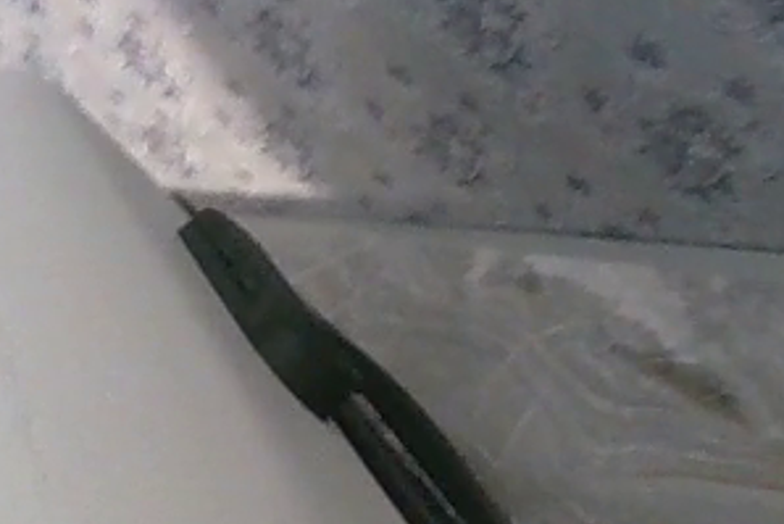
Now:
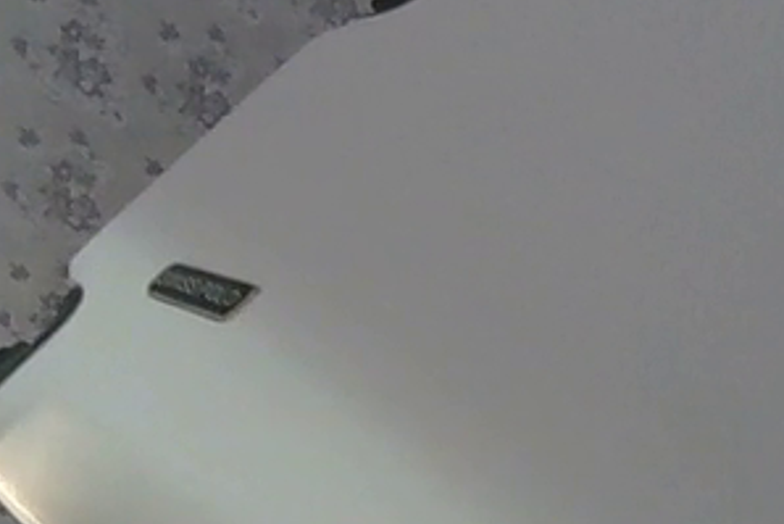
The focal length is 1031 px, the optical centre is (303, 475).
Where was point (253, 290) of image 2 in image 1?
out of view
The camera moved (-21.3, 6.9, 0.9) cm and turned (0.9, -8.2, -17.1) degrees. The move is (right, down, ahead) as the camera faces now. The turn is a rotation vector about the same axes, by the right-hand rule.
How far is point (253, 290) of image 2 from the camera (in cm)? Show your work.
In image 1: out of view, so can't triangulate
Depth by eye ≈ 30.0 cm
